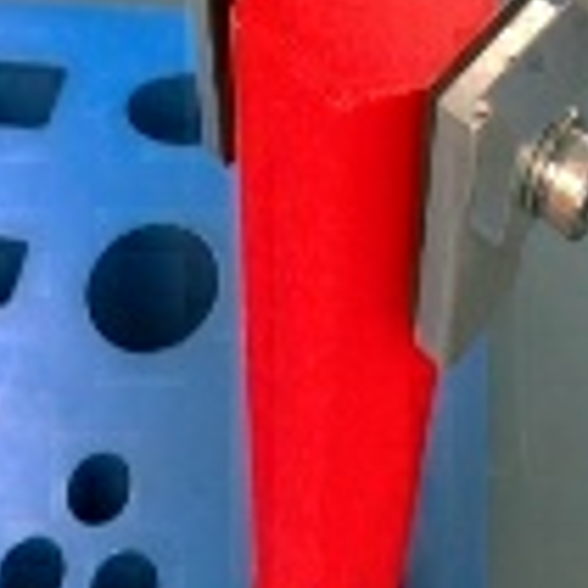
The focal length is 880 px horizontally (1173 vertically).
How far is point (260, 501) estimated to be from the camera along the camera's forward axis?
17.8 centimetres

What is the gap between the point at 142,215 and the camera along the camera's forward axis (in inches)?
12.16

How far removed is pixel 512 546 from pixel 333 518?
0.515 feet

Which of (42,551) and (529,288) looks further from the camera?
(529,288)

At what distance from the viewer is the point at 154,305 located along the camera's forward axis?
1.071 feet

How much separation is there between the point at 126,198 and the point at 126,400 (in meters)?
0.066

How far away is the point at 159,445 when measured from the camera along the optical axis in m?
0.262

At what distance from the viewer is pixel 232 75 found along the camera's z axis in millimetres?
131

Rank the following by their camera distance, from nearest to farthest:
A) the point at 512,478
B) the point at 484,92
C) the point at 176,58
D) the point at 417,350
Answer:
the point at 484,92, the point at 417,350, the point at 512,478, the point at 176,58

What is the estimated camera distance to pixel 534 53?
111mm

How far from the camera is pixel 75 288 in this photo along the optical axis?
0.293 metres

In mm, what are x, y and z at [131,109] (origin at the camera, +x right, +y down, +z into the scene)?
(-62, -53, 341)

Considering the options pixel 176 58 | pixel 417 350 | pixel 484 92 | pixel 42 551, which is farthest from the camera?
pixel 176 58

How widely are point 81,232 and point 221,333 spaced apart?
0.202ft

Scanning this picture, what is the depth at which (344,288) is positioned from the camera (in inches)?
5.02

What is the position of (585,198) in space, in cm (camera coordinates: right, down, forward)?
(3.7, -0.9, 11.1)

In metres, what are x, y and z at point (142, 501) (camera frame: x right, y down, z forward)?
(-0.044, 0.046, 0.253)

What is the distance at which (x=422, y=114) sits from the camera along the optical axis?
4.46 inches

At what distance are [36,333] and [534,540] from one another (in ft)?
0.579

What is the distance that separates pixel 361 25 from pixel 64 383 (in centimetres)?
18.3

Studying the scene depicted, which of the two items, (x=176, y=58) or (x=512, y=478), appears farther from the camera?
(x=176, y=58)

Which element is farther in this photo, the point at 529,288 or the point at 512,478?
the point at 529,288
